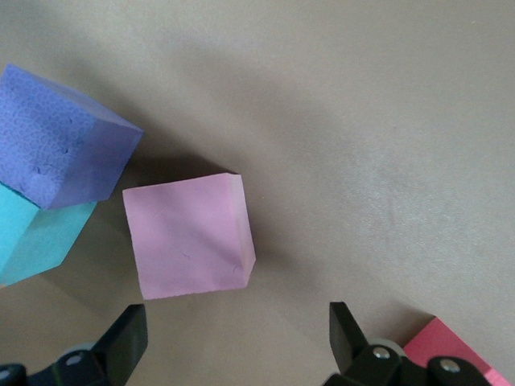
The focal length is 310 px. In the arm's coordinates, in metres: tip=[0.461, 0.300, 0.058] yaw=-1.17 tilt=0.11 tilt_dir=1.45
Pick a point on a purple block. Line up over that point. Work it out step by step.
Purple block: pixel (67, 148)
Going straight down, the gripper lands at: (252, 271)
Gap right in the picture ~ -0.090 m
Gap up in the picture ~ 0.085 m
Picture right, in the arm's axes = (cos(yaw), sin(yaw)) = (cos(-1.17), sin(-1.17)) = (0.390, -0.921)
Picture up, in the arm's axes = (-sin(yaw), cos(yaw)) = (0.921, 0.390)
Move = gap right * picture right + gap up * picture up = -0.090 * (0.390, -0.921) + 0.085 * (0.921, 0.390) = (0.043, 0.116) m
New position = tip + move = (0.461, 0.300) + (0.043, 0.116) = (0.504, 0.416) m
Length of the move = sqrt(0.043**2 + 0.116**2) = 0.124 m
Lined up before moving (within 0.02 m)? 0.124 >= 0.02, so no
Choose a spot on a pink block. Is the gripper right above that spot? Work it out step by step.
Pink block: pixel (190, 228)
Going straight down, the gripper lands at: (252, 271)
Gap right in the picture ~ -0.023 m
Gap up in the picture ~ 0.042 m
Picture right, in the arm's axes = (cos(yaw), sin(yaw)) = (cos(-1.17), sin(-1.17)) = (0.390, -0.921)
Picture up, in the arm's axes = (-sin(yaw), cos(yaw)) = (0.921, 0.390)
Move = gap right * picture right + gap up * picture up = -0.023 * (0.390, -0.921) + 0.042 * (0.921, 0.390) = (0.030, 0.038) m
New position = tip + move = (0.461, 0.300) + (0.030, 0.038) = (0.491, 0.338) m
Length of the move = sqrt(0.030**2 + 0.038**2) = 0.048 m
Lined up (within 0.02 m)? 0.048 >= 0.02, so no
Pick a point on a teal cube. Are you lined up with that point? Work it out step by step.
Teal cube: pixel (38, 237)
Going straight down, the gripper lands at: (252, 271)
Gap right in the picture ~ -0.124 m
Gap up in the picture ~ 0.033 m
Picture right, in the arm's axes = (cos(yaw), sin(yaw)) = (cos(-1.17), sin(-1.17)) = (0.390, -0.921)
Picture up, in the arm's axes = (-sin(yaw), cos(yaw)) = (0.921, 0.390)
Move = gap right * picture right + gap up * picture up = -0.124 * (0.390, -0.921) + 0.033 * (0.921, 0.390) = (-0.018, 0.127) m
New position = tip + move = (0.461, 0.300) + (-0.018, 0.127) = (0.443, 0.427) m
Length of the move = sqrt((-0.018)**2 + 0.127**2) = 0.128 m
Lined up (within 0.02 m)? 0.128 >= 0.02, so no
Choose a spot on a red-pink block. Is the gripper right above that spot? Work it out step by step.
Red-pink block: pixel (437, 341)
Going straight down, the gripper lands at: (252, 271)
Gap right in the picture ~ 0.122 m
Gap up in the picture ~ -0.039 m
Picture right, in the arm's axes = (cos(yaw), sin(yaw)) = (cos(-1.17), sin(-1.17)) = (0.390, -0.921)
Picture up, in the arm's axes = (-sin(yaw), cos(yaw)) = (0.921, 0.390)
Move = gap right * picture right + gap up * picture up = 0.122 * (0.390, -0.921) + (-0.039) * (0.921, 0.390) = (0.012, -0.128) m
New position = tip + move = (0.461, 0.300) + (0.012, -0.128) = (0.473, 0.172) m
Length of the move = sqrt(0.012**2 + (-0.128)**2) = 0.129 m
Lined up (within 0.02 m)? 0.129 >= 0.02, so no
